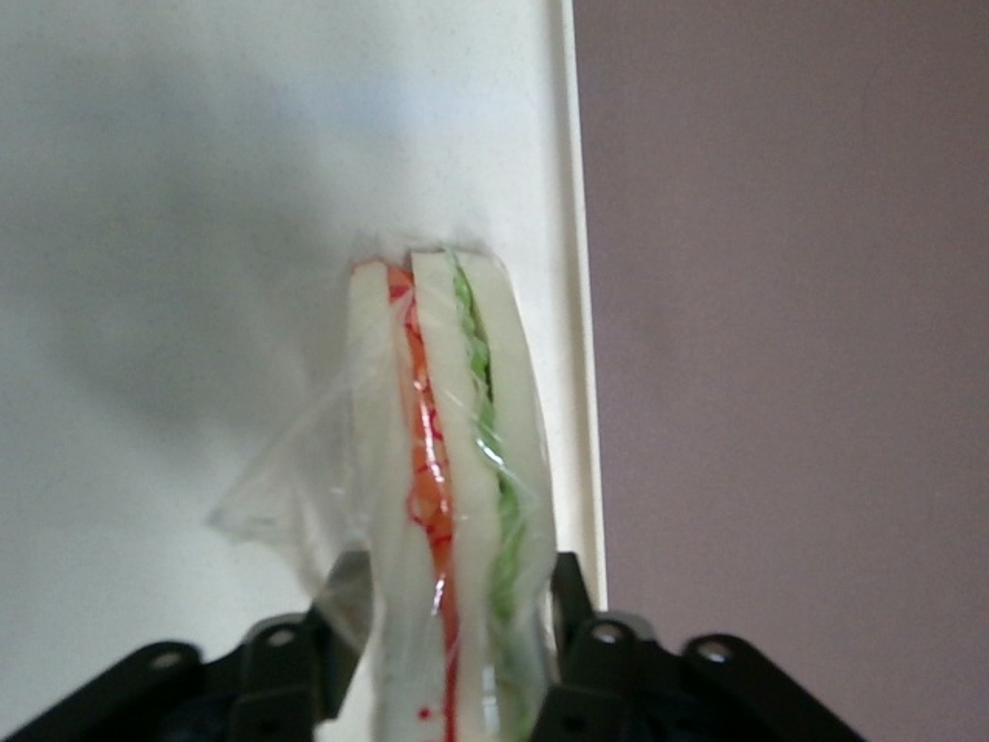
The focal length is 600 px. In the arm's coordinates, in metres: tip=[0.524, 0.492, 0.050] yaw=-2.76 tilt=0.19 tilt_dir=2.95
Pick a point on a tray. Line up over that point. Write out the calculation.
Tray: pixel (186, 187)
Going straight down, the gripper lands at: (463, 576)
Gap right in the image ~ -0.072 m
Gap up in the image ~ 0.102 m
Image right, in the arm's axes = (cos(yaw), sin(yaw)) = (cos(-2.76), sin(-2.76)) = (-0.928, -0.372)
Image up, in the arm's axes = (-sin(yaw), cos(yaw)) = (0.372, -0.928)
Move = gap right * image right + gap up * image up = -0.072 * (-0.928, -0.372) + 0.102 * (0.372, -0.928) = (0.105, -0.068) m
Target = tip + move = (0.524, 0.492) + (0.105, -0.068) = (0.629, 0.424) m
Distance to move = sqrt(0.105**2 + (-0.068)**2) = 0.125 m
Lined up before moving (within 0.02 m)? 0.125 >= 0.02, so no
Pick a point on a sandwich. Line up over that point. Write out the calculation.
Sandwich: pixel (447, 464)
Going straight down, the gripper lands at: (463, 576)
Gap right in the image ~ -0.003 m
Gap up in the image ~ 0.033 m
Image right, in the arm's axes = (cos(yaw), sin(yaw)) = (cos(-2.76), sin(-2.76)) = (-0.928, -0.372)
Image up, in the arm's axes = (-sin(yaw), cos(yaw)) = (0.372, -0.928)
Move = gap right * image right + gap up * image up = -0.003 * (-0.928, -0.372) + 0.033 * (0.372, -0.928) = (0.015, -0.030) m
Target = tip + move = (0.524, 0.492) + (0.015, -0.030) = (0.539, 0.462) m
Distance to move = sqrt(0.015**2 + (-0.030)**2) = 0.034 m
Lined up before moving (within 0.02 m)? 0.034 >= 0.02, so no
